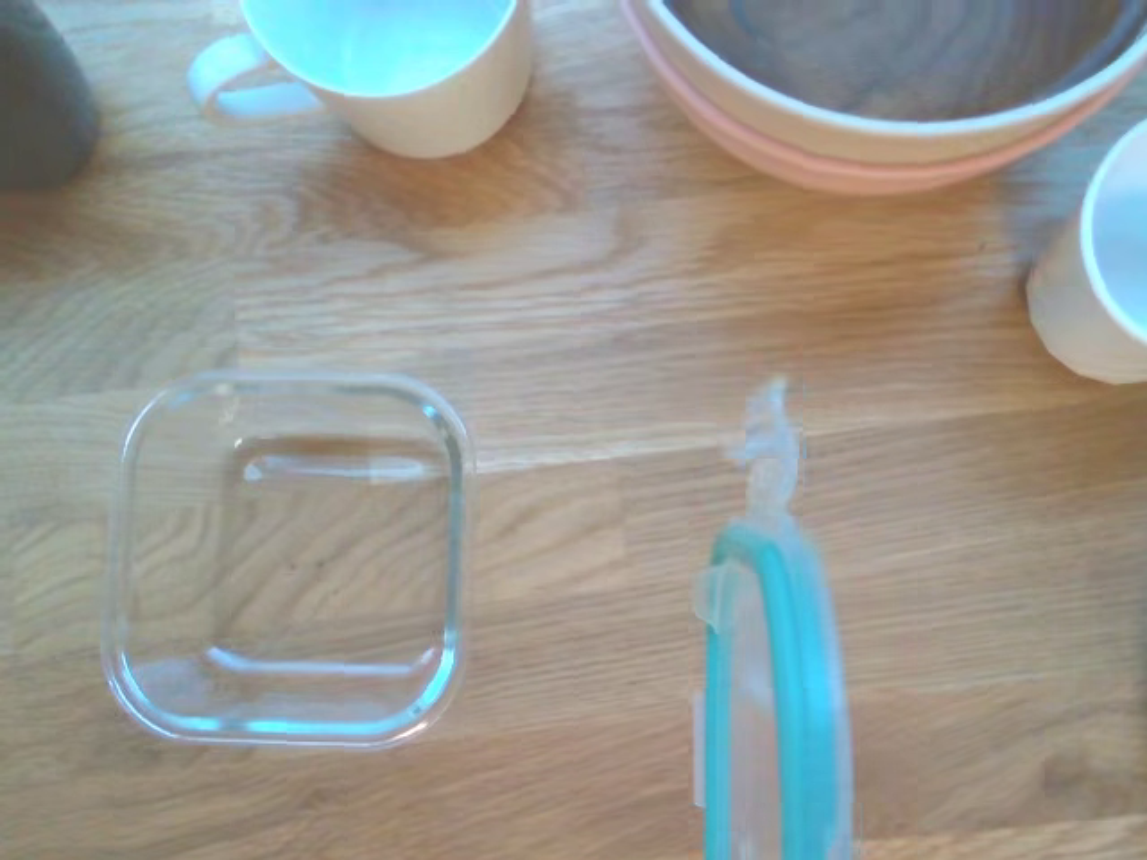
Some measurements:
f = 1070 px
**how wide would u say the dish located at (285,554) is
[A] 7.9 centimetres
[B] 2.4 centimetres
[C] 4.4 centimetres
[D] 14.4 centimetres**
D

**What depth would a depth sensor at the camera report for the dish located at (285,554)?
[A] 43.4 centimetres
[B] 26.6 centimetres**
A

